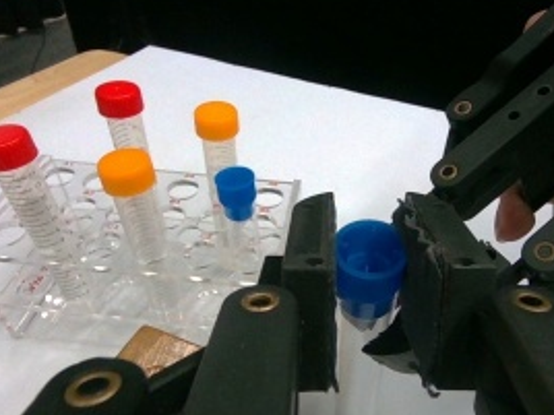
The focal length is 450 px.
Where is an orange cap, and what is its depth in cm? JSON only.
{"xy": [127, 172], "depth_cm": 17.7}
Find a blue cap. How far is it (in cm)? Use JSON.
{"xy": [371, 252], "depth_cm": 9.5}
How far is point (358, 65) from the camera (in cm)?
94.7
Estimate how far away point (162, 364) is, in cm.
15.3
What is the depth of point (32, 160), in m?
0.18
